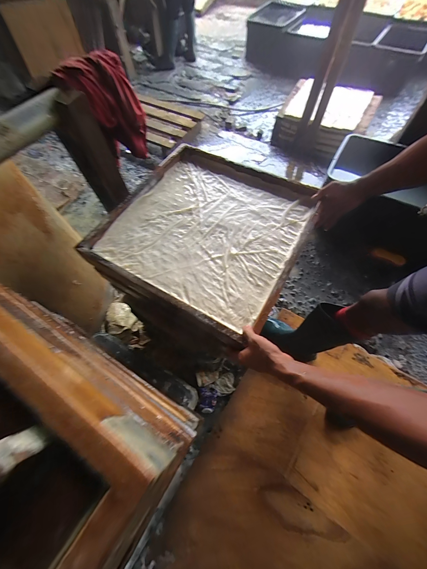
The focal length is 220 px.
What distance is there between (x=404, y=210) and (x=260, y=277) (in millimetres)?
1113

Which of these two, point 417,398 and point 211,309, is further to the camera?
point 211,309

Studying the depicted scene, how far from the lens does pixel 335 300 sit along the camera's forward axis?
111.6cm

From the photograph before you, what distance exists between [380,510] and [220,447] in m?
0.552

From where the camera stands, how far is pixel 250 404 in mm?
919

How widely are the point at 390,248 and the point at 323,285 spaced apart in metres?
0.411

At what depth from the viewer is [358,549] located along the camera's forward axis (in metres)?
0.697

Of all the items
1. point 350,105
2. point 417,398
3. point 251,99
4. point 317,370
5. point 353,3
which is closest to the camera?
point 417,398

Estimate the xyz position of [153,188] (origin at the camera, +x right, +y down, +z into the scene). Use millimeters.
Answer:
(-193, -308, 713)

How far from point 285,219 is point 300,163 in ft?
4.148

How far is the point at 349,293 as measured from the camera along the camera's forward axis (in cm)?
112.9

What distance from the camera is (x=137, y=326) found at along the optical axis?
1028 mm

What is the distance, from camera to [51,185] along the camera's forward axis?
1570 mm

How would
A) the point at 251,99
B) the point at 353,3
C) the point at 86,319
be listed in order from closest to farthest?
the point at 86,319, the point at 353,3, the point at 251,99

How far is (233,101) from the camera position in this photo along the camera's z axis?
87.94 inches

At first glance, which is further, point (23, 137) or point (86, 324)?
point (86, 324)

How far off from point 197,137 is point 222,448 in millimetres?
2060

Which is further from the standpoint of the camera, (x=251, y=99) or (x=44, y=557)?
(x=251, y=99)

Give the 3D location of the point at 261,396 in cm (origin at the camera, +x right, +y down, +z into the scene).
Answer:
(20.1, 46.7, 92.5)

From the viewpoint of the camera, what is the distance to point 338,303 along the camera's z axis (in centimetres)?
110.8

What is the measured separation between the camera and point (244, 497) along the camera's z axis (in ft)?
2.582

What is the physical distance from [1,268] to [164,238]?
414 millimetres

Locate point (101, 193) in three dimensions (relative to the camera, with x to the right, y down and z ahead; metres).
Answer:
(-0.432, -0.352, 0.861)
